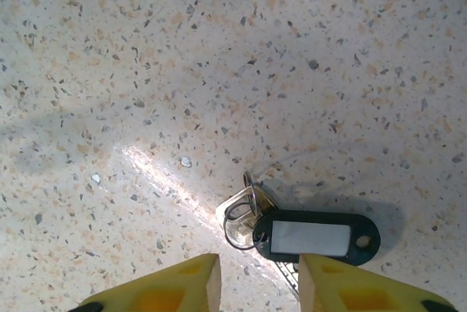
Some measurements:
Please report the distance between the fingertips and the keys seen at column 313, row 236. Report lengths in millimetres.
It's 36 mm.

